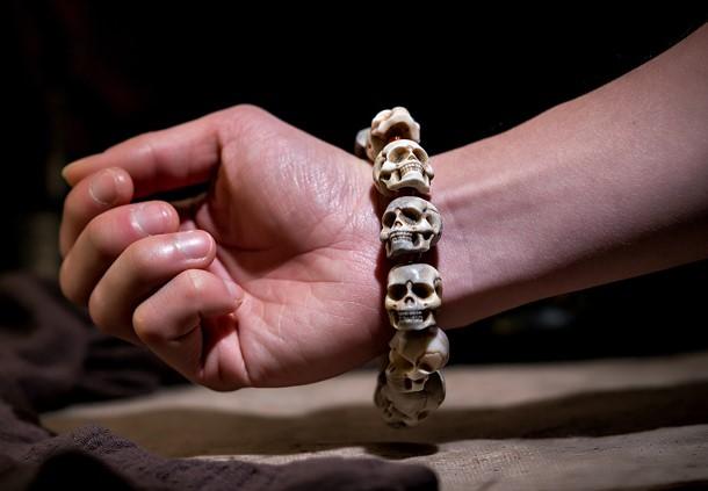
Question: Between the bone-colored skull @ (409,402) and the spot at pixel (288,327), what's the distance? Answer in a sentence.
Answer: It's about 4.1cm.

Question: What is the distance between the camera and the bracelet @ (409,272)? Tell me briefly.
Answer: Roughly 28.9cm from the viewpoint.

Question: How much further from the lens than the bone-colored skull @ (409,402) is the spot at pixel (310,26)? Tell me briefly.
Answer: 11.4cm farther.

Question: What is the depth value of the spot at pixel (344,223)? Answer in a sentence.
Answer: It's about 31.3cm away.

